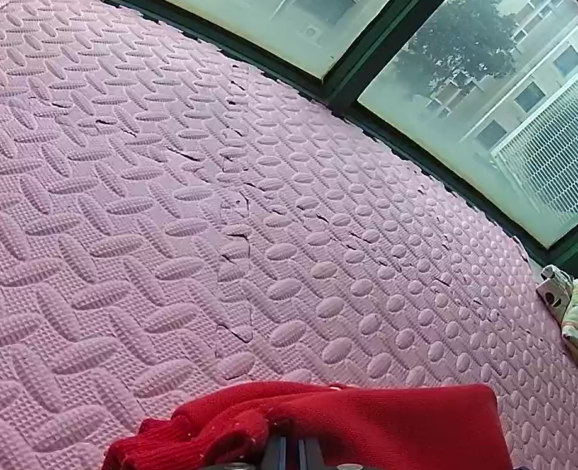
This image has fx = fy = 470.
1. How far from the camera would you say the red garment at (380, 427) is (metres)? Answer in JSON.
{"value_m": 0.184}
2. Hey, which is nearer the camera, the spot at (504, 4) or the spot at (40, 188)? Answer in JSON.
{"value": "spot at (40, 188)"}
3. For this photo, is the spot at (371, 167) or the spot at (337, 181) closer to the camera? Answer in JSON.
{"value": "spot at (337, 181)"}
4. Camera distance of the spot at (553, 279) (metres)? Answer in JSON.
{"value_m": 0.664}
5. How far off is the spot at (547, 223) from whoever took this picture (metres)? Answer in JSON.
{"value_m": 0.882}
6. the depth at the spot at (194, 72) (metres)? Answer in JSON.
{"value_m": 0.476}
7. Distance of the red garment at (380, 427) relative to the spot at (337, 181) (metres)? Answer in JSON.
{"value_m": 0.329}
